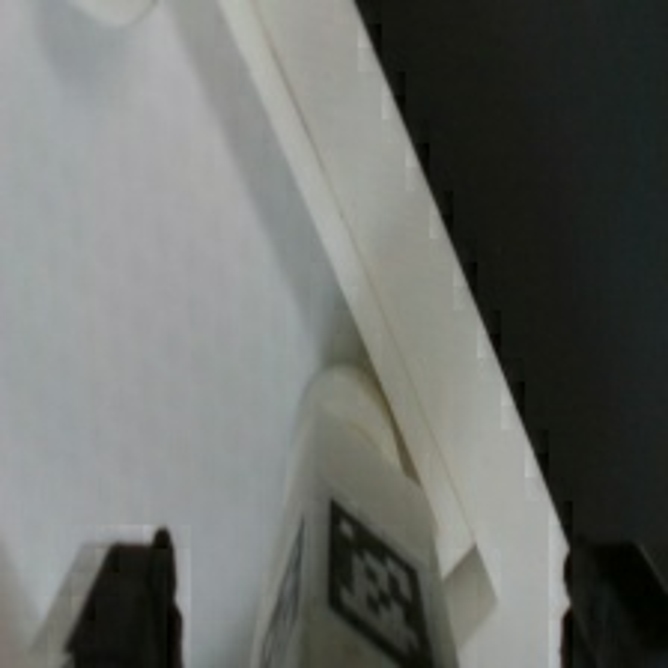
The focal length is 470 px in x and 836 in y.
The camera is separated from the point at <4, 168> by 15.0 cm.
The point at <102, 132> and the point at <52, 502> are 7.1 cm apart.
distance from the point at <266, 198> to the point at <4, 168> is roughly 8.4 cm
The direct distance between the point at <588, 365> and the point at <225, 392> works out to 11.8 cm.
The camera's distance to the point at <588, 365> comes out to 15.3 cm.
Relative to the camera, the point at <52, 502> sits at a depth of 15.8 cm.
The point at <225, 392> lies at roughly 15.4 cm from the camera.
